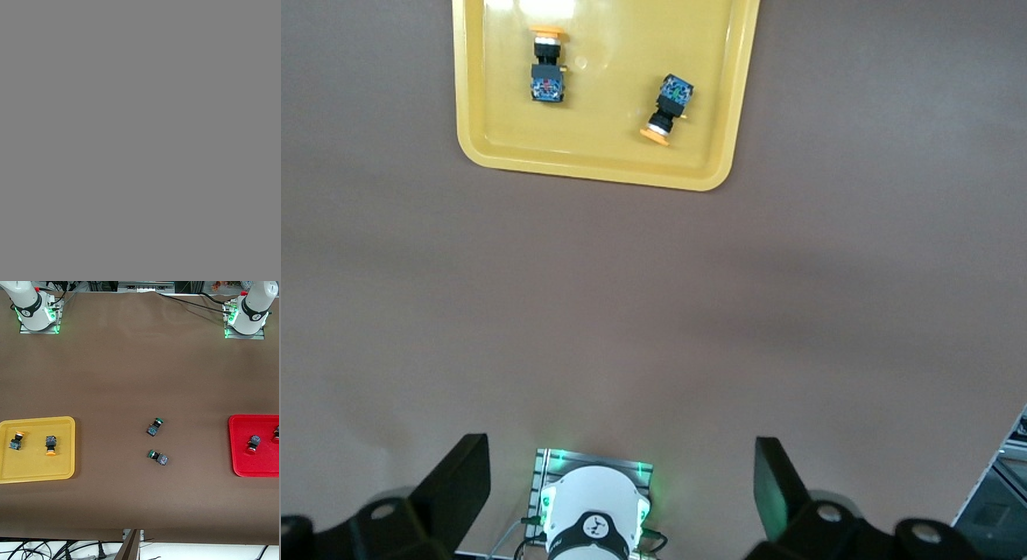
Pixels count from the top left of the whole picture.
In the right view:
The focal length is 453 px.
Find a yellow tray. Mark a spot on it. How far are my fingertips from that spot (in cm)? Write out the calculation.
Where the fingertips would meet: pixel (627, 445), depth ≈ 16.4 cm
Yellow tray: pixel (607, 163), depth ≈ 57.5 cm
Ahead = object depth - fingertip depth = 57.5 - 16.4 = 41.1 cm
Right of the fingertips ≈ -5.2 cm
Down from the fingertips ≈ -21.0 cm
Distance = √(ahead² + right² + down²) = √(41.1² + (-5.2)² + (-21.0)²) = 46.4 cm
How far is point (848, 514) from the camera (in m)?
0.104
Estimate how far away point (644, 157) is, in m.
0.581
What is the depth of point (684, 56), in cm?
53.9
